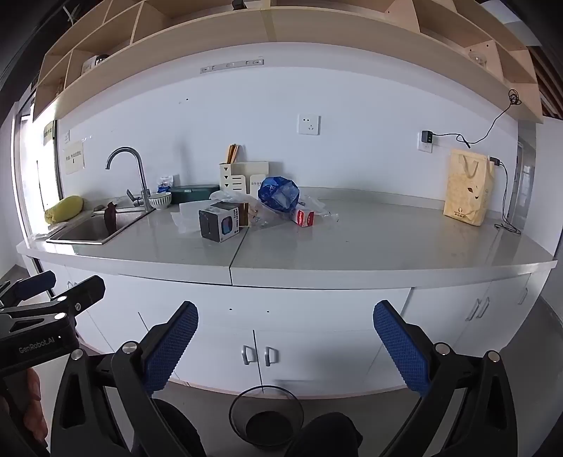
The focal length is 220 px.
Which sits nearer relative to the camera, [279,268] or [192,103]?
[279,268]

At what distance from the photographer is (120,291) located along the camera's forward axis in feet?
1.752

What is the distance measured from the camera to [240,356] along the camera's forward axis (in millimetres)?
645

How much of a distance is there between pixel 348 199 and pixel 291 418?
1.061m

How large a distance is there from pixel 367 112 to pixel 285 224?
65.9 cm

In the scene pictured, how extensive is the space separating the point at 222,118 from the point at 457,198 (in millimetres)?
1181

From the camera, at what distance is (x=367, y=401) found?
75.8 centimetres

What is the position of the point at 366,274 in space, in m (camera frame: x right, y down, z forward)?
(0.182, 0.071, 0.451)

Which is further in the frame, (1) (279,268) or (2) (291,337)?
(2) (291,337)

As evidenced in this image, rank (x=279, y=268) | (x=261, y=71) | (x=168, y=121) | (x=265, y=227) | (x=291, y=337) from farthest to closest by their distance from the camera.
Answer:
(x=168, y=121) > (x=261, y=71) > (x=265, y=227) > (x=291, y=337) > (x=279, y=268)

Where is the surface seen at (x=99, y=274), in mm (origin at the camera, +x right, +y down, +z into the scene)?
(-591, 106, 506)

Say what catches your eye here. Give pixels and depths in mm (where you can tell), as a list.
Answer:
- dark cardboard box [221,224]: 543 mm
- crumpled blue plastic bag [279,193]: 643 mm
- small red-and-white carton [304,218]: 650 mm
- black mesh waste bin [266,417]

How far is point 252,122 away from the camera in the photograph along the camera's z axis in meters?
0.853

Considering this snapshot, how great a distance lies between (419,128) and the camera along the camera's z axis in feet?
2.647

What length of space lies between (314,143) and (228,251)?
0.652m

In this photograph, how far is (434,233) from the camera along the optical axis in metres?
0.643

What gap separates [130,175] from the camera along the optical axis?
0.962m

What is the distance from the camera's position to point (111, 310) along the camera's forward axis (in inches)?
23.62
